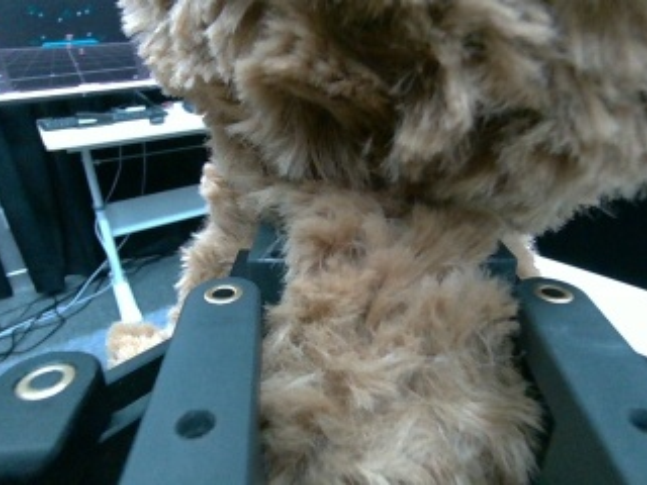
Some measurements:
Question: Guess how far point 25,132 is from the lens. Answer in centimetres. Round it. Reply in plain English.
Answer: Point 25,132 lies at roughly 165cm from the camera.

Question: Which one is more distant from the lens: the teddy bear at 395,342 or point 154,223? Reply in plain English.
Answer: When the teddy bear at 395,342 and point 154,223 are compared by camera distance, the farther is point 154,223.

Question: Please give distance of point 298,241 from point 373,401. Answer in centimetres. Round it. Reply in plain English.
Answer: In the real scene, point 298,241 and point 373,401 are separated by 3cm, point to point.

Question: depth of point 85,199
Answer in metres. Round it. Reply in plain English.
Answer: The camera is separated from point 85,199 by 1.84m.

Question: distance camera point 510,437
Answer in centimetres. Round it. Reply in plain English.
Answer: The distance between the lens and point 510,437 is 7cm.

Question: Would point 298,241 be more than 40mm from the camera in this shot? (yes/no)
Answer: Yes.

